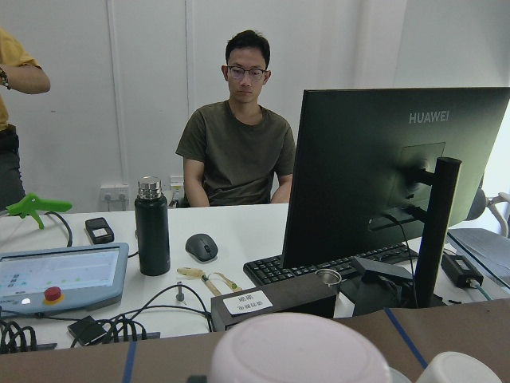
- In the picture, if the black monitor slid a little to the left, would the sideways gap between the black monitor and the dark bottle @ [151, 205] widen?
= no
- In the horizontal range covered by the dark bottle @ [151, 205] and the black monitor, is the dark bottle @ [151, 205] at the left or right end?
= left
